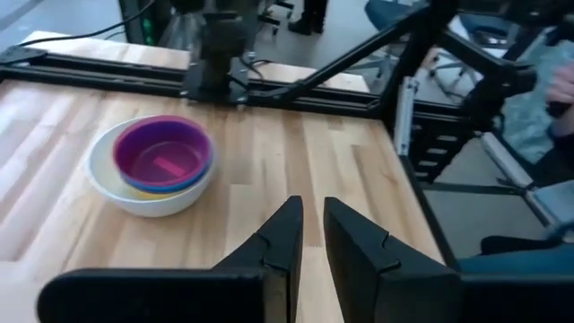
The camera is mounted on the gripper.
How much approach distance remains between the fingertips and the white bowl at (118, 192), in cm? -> about 22.2 centimetres
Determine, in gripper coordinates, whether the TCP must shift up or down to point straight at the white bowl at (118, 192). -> down
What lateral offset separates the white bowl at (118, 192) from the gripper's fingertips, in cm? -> left by 21.9 centimetres
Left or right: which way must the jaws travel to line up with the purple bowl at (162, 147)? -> left
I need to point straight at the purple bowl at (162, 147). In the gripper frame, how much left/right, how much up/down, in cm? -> left by 19.7 centimetres, then down by 6.6 centimetres
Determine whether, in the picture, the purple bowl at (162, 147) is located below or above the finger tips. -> above
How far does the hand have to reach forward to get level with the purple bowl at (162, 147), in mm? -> about 311 millimetres
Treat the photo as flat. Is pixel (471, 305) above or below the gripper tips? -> below
